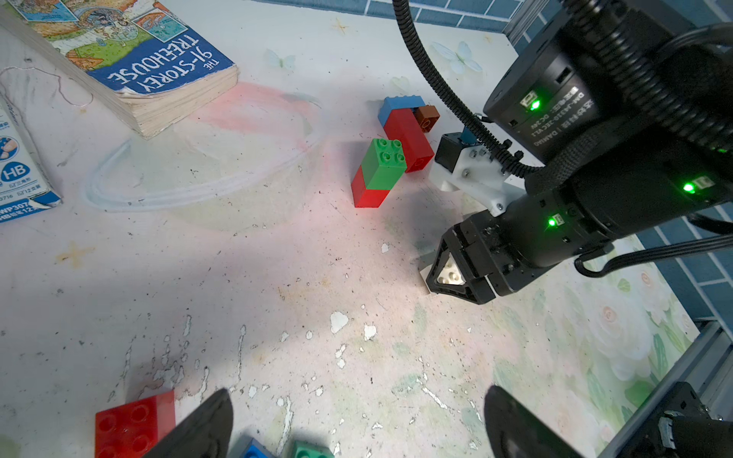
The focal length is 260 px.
If the green brick at (383, 164) and the blue brick at (413, 100) were towed in a line straight toward the camera, would the blue brick at (413, 100) be in front?
=> no
Which side of the blue brick at (413, 100) is its near side to the gripper, left or right, as the camera sees it?
=> left
